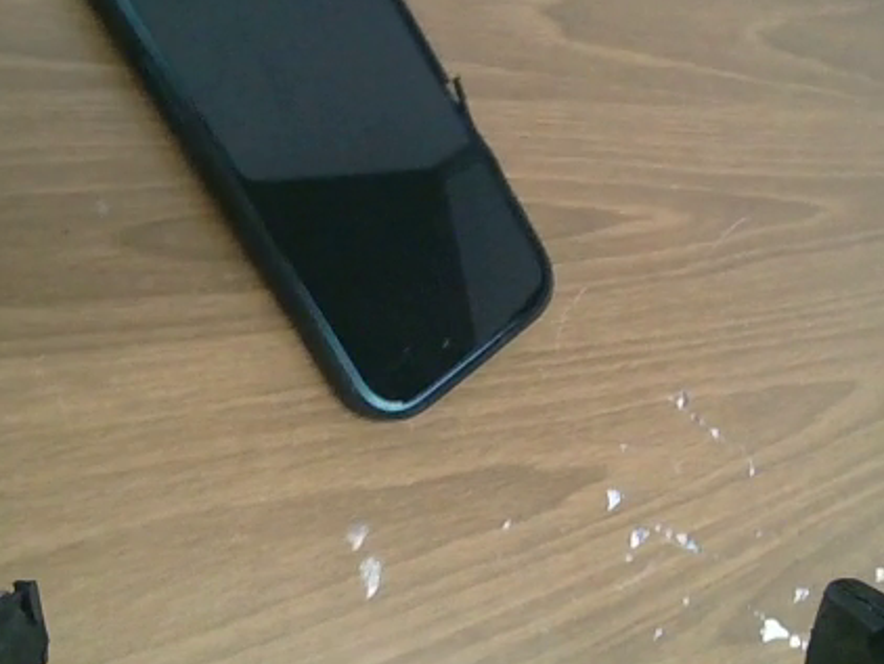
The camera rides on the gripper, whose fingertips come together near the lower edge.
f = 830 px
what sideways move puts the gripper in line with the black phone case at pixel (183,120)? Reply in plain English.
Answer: 55 mm left.
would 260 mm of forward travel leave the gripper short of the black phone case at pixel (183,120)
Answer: No.
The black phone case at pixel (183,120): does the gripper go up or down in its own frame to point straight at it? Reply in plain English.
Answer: You'd move up.
